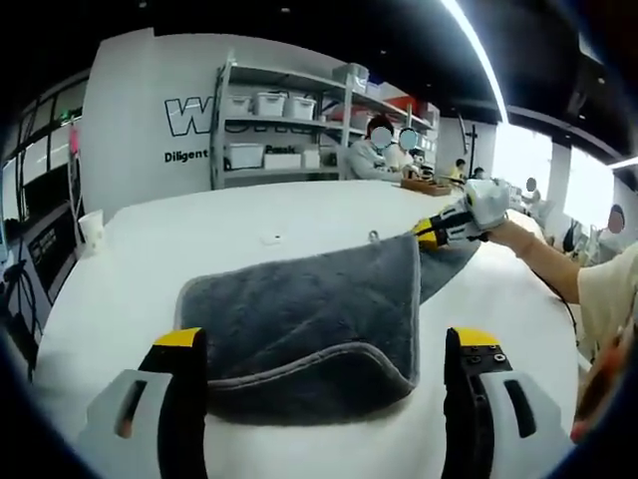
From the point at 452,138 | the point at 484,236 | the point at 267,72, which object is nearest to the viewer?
the point at 484,236

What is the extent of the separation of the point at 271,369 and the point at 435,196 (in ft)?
4.064

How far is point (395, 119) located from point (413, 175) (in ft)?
10.297

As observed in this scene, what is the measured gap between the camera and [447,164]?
15.751 feet

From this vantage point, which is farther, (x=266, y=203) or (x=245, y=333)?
(x=266, y=203)

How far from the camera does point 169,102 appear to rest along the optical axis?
1488mm

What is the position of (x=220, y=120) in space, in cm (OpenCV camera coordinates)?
(-92.9, -108.3, 153.3)

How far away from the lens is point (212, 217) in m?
0.493

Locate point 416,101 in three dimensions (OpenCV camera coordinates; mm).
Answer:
(2331, -3460, 4080)

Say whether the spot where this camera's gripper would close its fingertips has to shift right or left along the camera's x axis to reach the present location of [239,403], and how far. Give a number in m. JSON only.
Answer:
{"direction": "left", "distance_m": 0.059}

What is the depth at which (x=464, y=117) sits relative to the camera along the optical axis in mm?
4232

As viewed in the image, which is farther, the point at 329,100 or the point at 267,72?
the point at 329,100

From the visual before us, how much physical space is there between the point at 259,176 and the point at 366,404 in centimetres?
263.9

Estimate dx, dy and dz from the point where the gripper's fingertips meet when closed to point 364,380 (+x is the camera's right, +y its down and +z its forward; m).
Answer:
(0.035, 0.061, 0.014)

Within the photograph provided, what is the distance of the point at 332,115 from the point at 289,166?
1.219 m

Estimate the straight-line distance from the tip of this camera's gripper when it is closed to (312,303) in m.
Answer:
0.110

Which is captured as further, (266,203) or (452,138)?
(452,138)

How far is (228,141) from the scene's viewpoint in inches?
84.57

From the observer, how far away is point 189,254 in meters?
0.314

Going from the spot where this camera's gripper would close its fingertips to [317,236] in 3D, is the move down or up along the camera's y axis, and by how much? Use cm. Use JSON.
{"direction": "up", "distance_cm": 5.8}

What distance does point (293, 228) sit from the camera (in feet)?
1.508

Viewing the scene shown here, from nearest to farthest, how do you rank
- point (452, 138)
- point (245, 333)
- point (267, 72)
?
point (245, 333)
point (267, 72)
point (452, 138)

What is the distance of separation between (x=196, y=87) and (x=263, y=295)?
2.654 m

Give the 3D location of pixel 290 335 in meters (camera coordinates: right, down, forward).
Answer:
(-0.031, 0.090, 0.183)

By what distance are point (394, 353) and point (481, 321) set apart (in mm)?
147

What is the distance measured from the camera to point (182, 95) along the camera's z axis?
1.553m

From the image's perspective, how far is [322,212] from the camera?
58.3 cm
